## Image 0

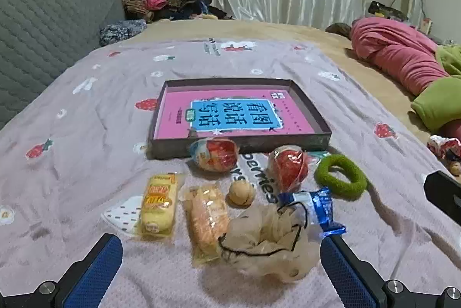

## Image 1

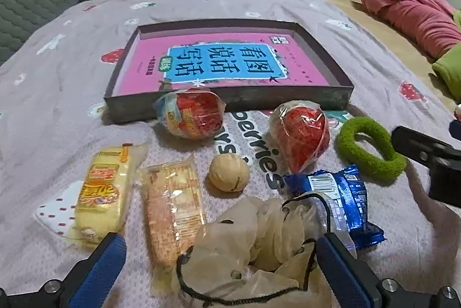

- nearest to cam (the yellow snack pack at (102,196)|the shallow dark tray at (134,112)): yellow snack pack
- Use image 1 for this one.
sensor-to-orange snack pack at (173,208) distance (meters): 0.16
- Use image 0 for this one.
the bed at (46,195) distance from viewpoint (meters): 0.28
